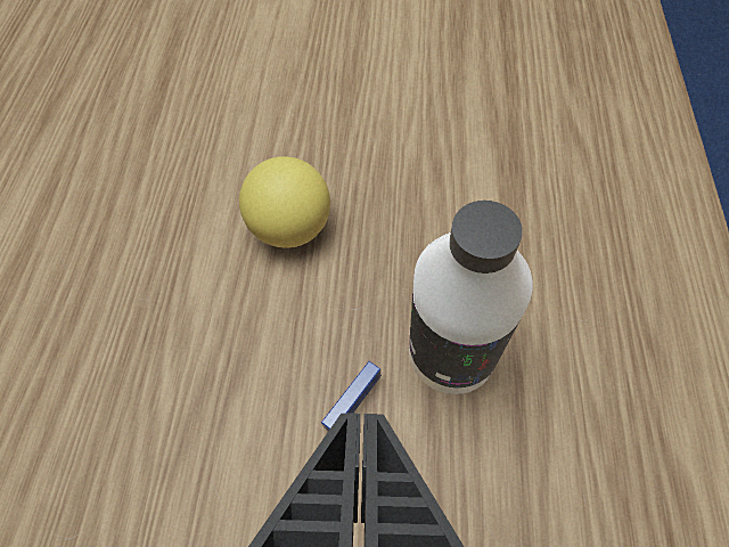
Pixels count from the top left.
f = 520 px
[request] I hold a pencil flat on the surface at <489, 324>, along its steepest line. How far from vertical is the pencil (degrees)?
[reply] 29
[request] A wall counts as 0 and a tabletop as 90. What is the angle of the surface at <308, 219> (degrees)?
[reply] 20
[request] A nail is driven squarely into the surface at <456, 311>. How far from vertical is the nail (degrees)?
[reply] 61
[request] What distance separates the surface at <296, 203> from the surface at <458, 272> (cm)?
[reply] 15
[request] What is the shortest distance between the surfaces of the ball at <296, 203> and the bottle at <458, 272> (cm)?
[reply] 9
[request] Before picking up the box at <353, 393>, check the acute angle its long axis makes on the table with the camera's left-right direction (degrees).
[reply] 53
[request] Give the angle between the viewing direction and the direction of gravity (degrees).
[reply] 28
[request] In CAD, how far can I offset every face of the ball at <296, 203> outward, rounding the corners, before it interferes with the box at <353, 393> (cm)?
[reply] 10
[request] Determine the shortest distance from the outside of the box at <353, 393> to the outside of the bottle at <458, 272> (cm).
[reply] 2
